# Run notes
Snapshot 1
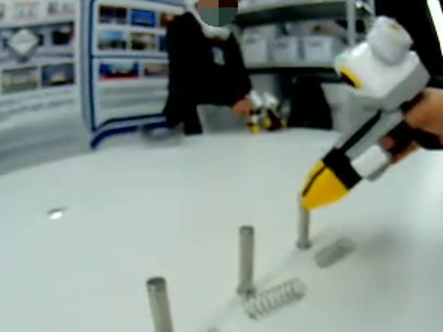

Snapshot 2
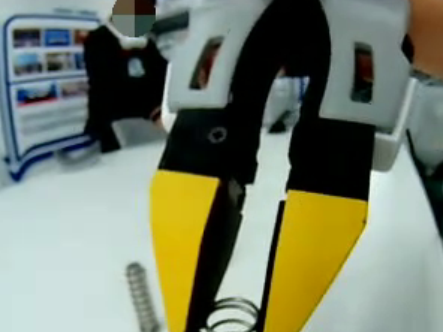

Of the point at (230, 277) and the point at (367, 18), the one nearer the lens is the point at (367, 18).
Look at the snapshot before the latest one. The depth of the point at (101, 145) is two hundred thirty centimetres.
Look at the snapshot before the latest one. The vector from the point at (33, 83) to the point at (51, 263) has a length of two hundred two centimetres.
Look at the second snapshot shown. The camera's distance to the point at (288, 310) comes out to seven centimetres.
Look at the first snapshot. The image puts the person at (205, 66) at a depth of one hundred forty-six centimetres.
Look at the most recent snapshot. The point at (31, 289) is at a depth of twenty-eight centimetres.
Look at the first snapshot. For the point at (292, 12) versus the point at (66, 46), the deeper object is the point at (292, 12).
